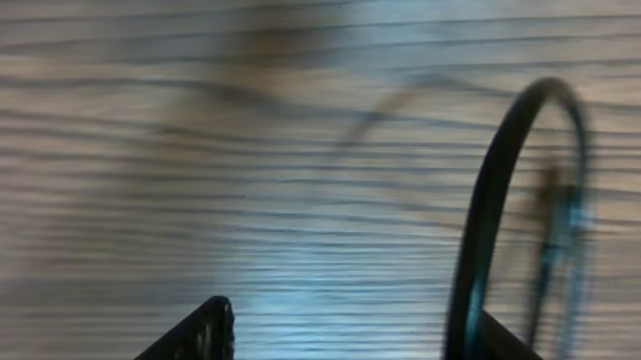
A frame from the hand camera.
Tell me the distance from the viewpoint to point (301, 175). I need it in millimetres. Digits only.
152
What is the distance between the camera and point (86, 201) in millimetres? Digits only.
153
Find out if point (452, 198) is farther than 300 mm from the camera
No.
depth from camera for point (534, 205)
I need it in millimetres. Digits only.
157
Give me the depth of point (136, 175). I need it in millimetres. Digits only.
151
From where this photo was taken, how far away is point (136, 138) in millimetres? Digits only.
147
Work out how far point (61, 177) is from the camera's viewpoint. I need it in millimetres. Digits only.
151
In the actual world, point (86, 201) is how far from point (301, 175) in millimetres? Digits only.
69
